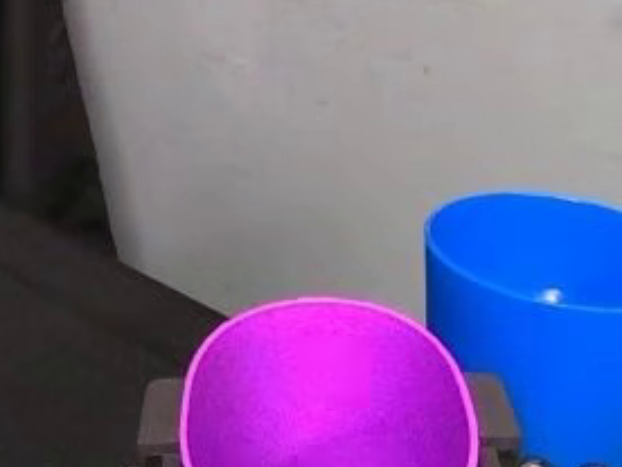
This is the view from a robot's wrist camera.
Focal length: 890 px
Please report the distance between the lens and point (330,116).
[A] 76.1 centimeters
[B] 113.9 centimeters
A
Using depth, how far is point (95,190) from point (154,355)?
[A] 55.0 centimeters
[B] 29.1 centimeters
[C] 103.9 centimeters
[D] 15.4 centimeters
A
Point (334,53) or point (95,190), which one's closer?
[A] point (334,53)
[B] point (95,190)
A
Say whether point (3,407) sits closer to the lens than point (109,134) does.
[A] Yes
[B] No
A
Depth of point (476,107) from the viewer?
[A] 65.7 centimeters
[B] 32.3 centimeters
A
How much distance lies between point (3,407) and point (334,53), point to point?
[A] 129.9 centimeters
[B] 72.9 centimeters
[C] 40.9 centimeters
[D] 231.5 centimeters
C
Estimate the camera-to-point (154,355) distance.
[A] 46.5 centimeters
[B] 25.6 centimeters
A
